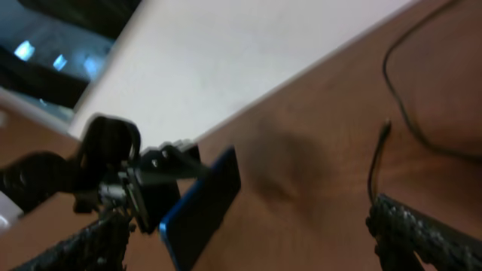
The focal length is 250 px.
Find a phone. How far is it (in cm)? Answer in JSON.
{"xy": [191, 221], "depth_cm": 25.4}
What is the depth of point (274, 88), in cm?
63.2
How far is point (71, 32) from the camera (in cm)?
67.1
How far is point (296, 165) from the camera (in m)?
0.45
